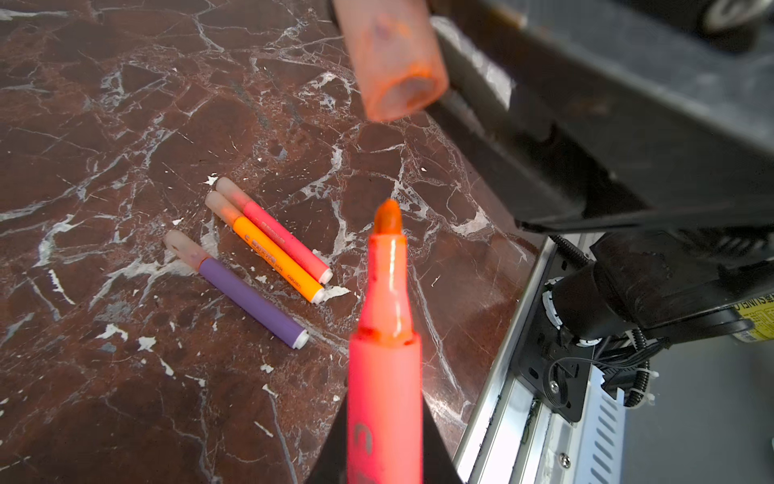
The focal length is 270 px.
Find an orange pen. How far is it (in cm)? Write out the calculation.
Position in the image: (385, 345)
Opposite edges: (350, 341), (420, 341)
Size in the image = 420 − 350 = 70 px
True size ≈ 1.3 cm
Distance from the camera = focal length × true size ÷ size in the image = 270 × 1.3 ÷ 70 = 5.0 cm
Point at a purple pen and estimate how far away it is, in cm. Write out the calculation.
Position in the image: (186, 249)
Opposite edges: (167, 234), (305, 343)
Size in the image = √((305 − 167)² + (343 − 234)²) = 176 px
True size ≈ 13.5 cm
Distance from the camera = focal length × true size ÷ size in the image = 270 × 13.5 ÷ 176 = 20.7 cm
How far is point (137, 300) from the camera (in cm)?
19.8
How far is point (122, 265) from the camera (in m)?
0.206
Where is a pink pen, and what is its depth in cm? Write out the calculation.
Position in the image: (227, 187)
Opposite edges: (217, 180), (329, 280)
Size in the image = √((329 − 217)² + (280 − 180)²) = 150 px
True size ≈ 13.5 cm
Distance from the camera = focal length × true size ÷ size in the image = 270 × 13.5 ÷ 150 = 24.3 cm
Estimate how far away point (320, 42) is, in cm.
44.5
